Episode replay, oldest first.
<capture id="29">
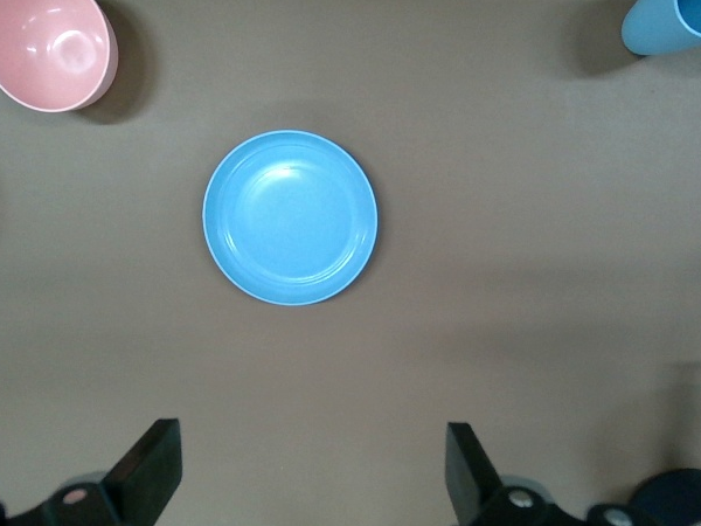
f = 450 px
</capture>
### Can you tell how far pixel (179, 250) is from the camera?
~54.4 centimeters

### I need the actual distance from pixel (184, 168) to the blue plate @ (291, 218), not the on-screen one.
~13.9 centimeters

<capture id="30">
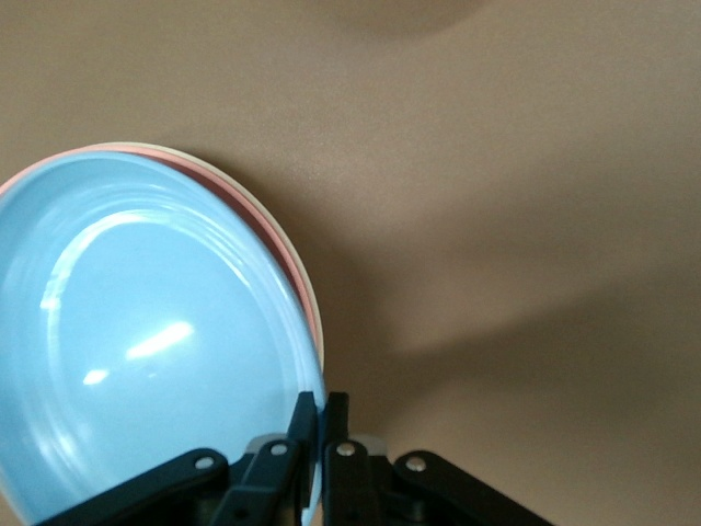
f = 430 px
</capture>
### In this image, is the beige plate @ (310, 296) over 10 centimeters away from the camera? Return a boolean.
true

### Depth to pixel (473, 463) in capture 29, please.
~12.0 centimeters

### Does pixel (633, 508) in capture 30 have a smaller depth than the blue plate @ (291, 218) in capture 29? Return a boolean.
true

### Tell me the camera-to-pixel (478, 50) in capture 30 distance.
~19.3 centimeters

